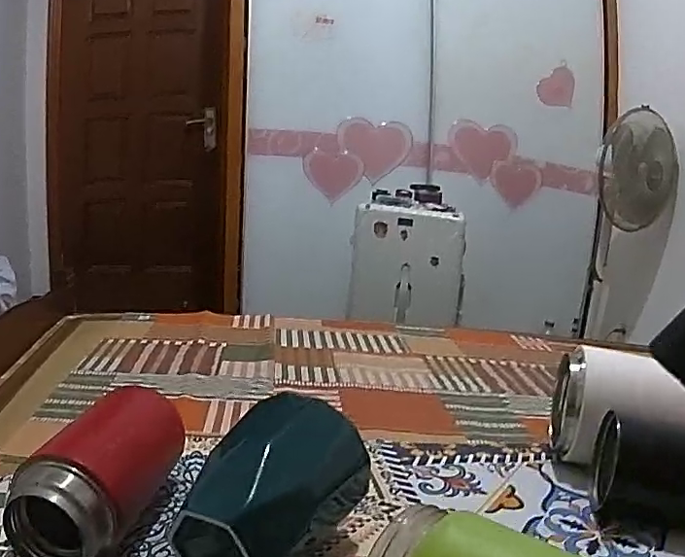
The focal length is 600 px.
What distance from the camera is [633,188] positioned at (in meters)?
1.833

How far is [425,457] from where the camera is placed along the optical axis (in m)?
0.402

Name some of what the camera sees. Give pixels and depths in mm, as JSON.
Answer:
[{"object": "dark teal faceted cup", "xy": [268, 496], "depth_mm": 230}, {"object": "white cup", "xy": [628, 399], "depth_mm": 366}, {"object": "red cup", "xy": [103, 486], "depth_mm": 234}]

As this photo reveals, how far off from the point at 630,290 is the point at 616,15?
1180 millimetres

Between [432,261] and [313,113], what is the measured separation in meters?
0.735

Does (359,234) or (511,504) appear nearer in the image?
(511,504)

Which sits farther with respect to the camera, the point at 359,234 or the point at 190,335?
the point at 359,234

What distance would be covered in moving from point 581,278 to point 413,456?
2.264 meters

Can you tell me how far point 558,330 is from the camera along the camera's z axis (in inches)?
96.93

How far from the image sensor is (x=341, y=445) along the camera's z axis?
0.268 metres

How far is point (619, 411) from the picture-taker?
339mm

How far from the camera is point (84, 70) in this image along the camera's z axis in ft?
8.499

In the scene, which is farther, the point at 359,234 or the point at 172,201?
the point at 172,201

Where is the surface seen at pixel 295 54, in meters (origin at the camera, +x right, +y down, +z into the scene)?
(-0.140, -0.853, 2.161)

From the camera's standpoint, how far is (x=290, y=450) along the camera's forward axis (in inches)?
9.89

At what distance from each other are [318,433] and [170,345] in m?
0.979

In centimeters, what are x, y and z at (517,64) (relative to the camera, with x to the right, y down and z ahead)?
(72.7, -88.1, 225.2)

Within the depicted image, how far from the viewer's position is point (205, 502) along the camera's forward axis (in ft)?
0.736
